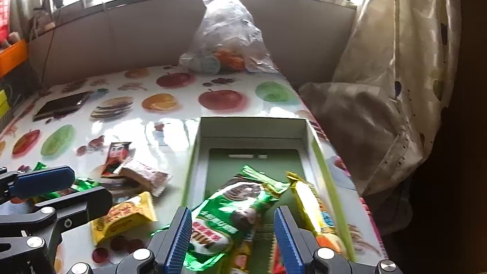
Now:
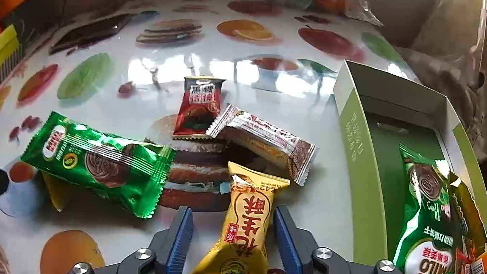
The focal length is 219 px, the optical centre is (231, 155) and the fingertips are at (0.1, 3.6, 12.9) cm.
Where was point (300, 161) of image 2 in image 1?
[157, 183]
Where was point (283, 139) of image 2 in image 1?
[147, 171]
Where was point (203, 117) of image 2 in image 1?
[115, 165]
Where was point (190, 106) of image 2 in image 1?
[110, 158]
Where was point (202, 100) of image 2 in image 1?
[115, 155]
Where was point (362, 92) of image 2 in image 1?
[212, 135]
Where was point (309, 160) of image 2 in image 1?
[164, 182]
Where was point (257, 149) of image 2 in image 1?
[138, 179]
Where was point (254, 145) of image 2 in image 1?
[136, 177]
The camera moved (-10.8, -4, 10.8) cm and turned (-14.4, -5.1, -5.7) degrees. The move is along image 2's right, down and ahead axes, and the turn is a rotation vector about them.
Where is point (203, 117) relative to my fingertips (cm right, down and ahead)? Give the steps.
Same point in image 1: (115, 165)
Lens distortion: too large to triangulate
Depth ≈ 16.2 cm
Right of the camera = (x − centre x) × depth / focal length = (203 − 231) × 16.2 / 219 = -2.1 cm
Down from the camera = (y − centre y) × depth / focal length = (117 − 155) × 16.2 / 219 = -2.8 cm
From the fingertips = (right, down, depth) − fingertips = (-2.1, -2.8, 16.2) − (0.1, 3.6, 12.9) = (-2.2, -6.4, 3.3) cm
Between the fingers? no
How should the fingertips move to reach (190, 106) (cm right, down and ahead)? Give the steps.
Same point in image 1: (110, 158)
Lens distortion: too large to triangulate
Depth ≈ 16.5 cm
Right of the camera = (x − centre x) × depth / focal length = (190 − 231) × 16.5 / 219 = -3.1 cm
Down from the camera = (y − centre y) × depth / focal length = (106 − 155) × 16.5 / 219 = -3.7 cm
From the fingertips = (right, down, depth) − fingertips = (-3.1, -3.7, 16.5) − (0.1, 3.6, 12.9) = (-3.2, -7.3, 3.6) cm
Between the fingers? no
